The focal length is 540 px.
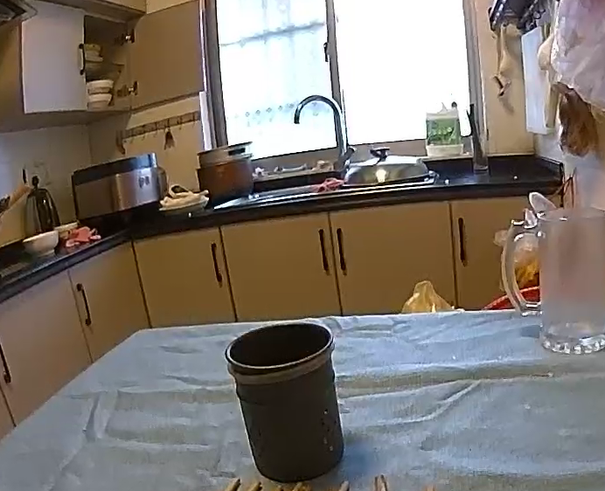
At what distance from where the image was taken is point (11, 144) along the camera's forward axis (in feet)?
6.334

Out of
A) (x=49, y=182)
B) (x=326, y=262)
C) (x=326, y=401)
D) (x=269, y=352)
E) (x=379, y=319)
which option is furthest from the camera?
(x=49, y=182)

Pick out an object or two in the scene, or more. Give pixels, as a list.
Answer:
- clear glass mug (566, 286)

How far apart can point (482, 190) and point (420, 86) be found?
2.581 feet

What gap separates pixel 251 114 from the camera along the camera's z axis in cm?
236.6

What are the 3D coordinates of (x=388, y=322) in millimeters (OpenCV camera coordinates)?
(112, 101, 689)

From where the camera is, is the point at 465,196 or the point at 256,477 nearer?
the point at 256,477

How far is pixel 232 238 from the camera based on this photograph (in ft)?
5.726

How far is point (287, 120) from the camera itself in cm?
232.5

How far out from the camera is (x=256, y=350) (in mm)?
421

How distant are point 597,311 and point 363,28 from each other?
6.255 feet

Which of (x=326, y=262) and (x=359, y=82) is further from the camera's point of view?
(x=359, y=82)

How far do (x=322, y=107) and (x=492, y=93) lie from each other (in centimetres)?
71.4

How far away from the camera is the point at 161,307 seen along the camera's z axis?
73.53 inches

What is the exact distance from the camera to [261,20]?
7.502ft

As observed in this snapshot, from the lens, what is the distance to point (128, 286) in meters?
1.811

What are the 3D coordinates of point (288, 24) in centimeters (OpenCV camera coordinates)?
(-11.0, -98.5, 226.0)

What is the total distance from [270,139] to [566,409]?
2.078 metres
